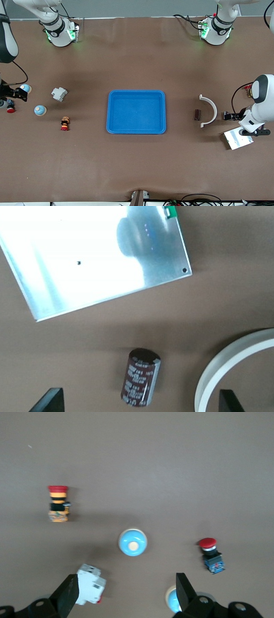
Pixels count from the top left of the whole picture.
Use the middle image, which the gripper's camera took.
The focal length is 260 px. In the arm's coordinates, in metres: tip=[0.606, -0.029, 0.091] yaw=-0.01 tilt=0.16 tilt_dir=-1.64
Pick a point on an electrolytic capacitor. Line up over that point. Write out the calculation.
Electrolytic capacitor: pixel (141, 378)
Where the gripper would land: (147, 343)
Gap right in the image ≈ -0.005 m
Gap up in the image ≈ -0.021 m
Image right, in the arm's axes = (cos(yaw), sin(yaw)) = (cos(-0.01), sin(-0.01)) = (1.000, -0.010)
Image up, in the arm's axes = (-sin(yaw), cos(yaw)) = (0.010, 1.000)
Move = gap right * image right + gap up * image up = -0.005 * (1.000, -0.010) + (-0.021) * (0.010, 1.000) = (-0.005, -0.021) m
New position = tip + move = (0.606, -0.029) + (-0.005, -0.021) = (0.601, -0.050) m
Length of the move = sqrt((-0.005)^2 + (-0.021)^2) = 0.022 m
Already lined up (within 0.02 m)? 0.022 >= 0.02, so no
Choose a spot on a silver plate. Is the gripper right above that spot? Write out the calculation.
Silver plate: pixel (84, 233)
Where the gripper would land: (147, 343)
Gap right in the image ≈ -0.040 m
Gap up in the image ≈ 0.105 m
Image right, in the arm's axes = (cos(yaw), sin(yaw)) = (cos(-0.01), sin(-0.01)) = (1.000, -0.010)
Image up, in the arm's axes = (-sin(yaw), cos(yaw)) = (0.010, 1.000)
Move = gap right * image right + gap up * image up = -0.040 * (1.000, -0.010) + 0.105 * (0.010, 1.000) = (-0.039, 0.105) m
New position = tip + move = (0.606, -0.029) + (-0.039, 0.105) = (0.567, 0.076) m
Length of the move = sqrt((-0.039)^2 + 0.105^2) = 0.112 m
Lined up (within 0.02 m)? 0.112 >= 0.02, so no
